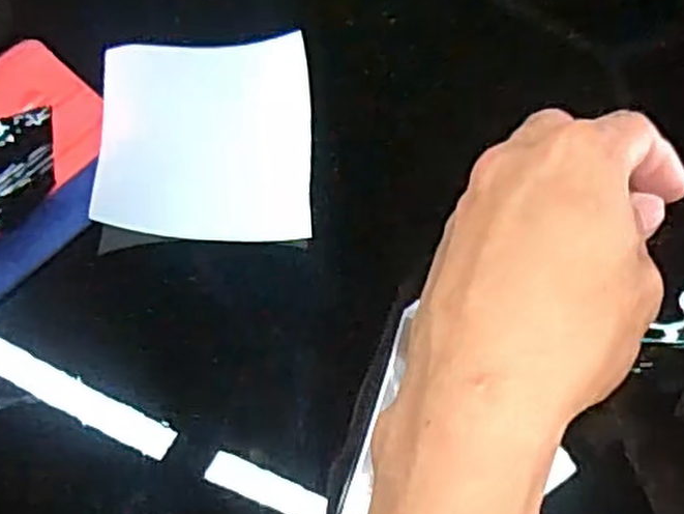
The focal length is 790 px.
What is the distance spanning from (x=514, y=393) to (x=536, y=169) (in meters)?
0.070

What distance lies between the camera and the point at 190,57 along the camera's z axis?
0.294m

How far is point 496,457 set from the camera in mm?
192

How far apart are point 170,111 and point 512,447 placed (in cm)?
16.6

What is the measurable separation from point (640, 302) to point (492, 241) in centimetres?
4.3

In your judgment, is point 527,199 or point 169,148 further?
point 169,148

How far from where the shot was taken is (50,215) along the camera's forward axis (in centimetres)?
26.5

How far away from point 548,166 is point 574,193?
0.041ft

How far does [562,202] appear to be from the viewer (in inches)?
8.86

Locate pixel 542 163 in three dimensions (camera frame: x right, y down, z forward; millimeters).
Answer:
(56, -26, 235)

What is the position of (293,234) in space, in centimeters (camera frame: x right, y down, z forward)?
(-1.8, -0.8, 28.1)

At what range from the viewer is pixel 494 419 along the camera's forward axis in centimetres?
19.5

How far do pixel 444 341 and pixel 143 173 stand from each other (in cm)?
12.2

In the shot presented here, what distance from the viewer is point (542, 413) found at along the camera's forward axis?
196 millimetres

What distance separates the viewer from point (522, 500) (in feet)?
0.624

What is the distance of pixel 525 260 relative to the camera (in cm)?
21.8

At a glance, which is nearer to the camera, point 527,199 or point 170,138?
point 527,199

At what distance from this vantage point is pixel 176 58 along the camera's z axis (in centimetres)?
29.2

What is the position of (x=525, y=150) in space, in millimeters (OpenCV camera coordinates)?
(53, -31, 243)

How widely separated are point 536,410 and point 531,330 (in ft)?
0.070
